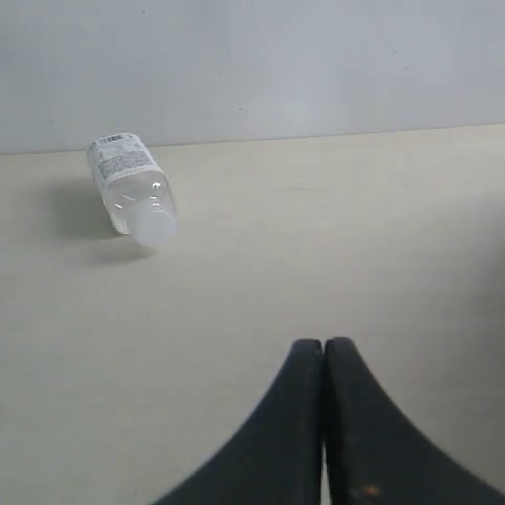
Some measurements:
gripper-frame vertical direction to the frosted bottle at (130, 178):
down
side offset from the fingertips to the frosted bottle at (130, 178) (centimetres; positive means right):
-16
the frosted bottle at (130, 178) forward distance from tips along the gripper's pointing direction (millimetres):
330
